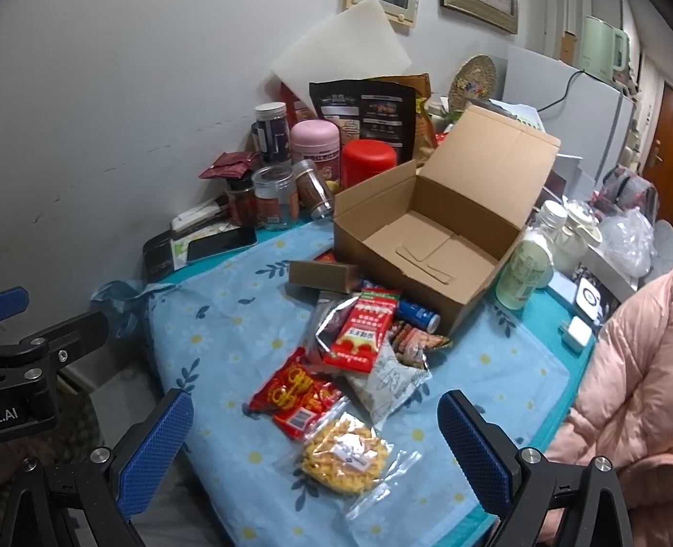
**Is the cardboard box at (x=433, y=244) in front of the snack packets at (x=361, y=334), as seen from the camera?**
No

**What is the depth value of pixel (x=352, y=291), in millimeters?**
411 mm

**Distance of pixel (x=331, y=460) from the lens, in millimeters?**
258 mm

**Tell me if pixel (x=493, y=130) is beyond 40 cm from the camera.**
Yes

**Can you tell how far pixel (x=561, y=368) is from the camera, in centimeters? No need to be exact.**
35 cm

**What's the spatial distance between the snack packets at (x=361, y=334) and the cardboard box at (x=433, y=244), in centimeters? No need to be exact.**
27 cm

